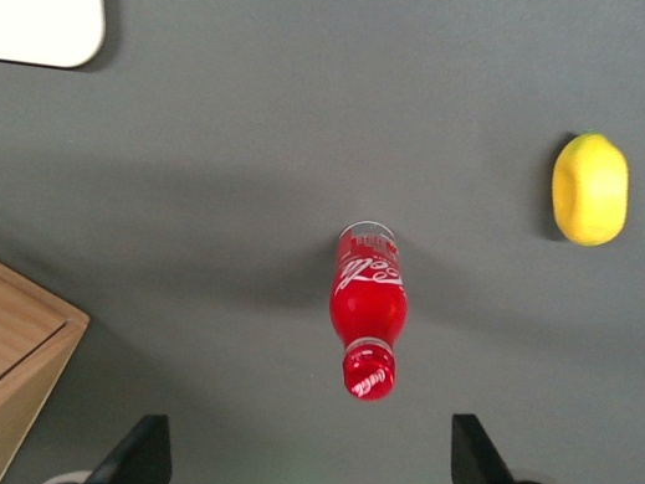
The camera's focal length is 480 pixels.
> How far away from the viewer does the surface at column 66, row 309 sit?
Options: 51 in | 18 in | 30 in
18 in
> How far away from the viewer does the bottle @ column 368, row 307 sit?
Options: 11 in | 7 in | 4 in | 3 in
11 in
> How far away from the viewer does the surface at column 392, row 85 sit?
Options: 21 in | 31 in | 15 in | 10 in
15 in
> How far away from the viewer does the surface at column 344, row 39 sit?
Options: 14 in | 8 in | 27 in
14 in
> How far away from the viewer does the surface at column 451, row 346 sit?
Options: 29 in | 18 in | 46 in
18 in
> How far away from the viewer does the surface at column 573, row 461 sit?
Options: 19 in | 13 in
19 in
> what depth is the surface at column 141, row 408 at
Options: 5 in | 8 in | 20 in | 12 in
20 in
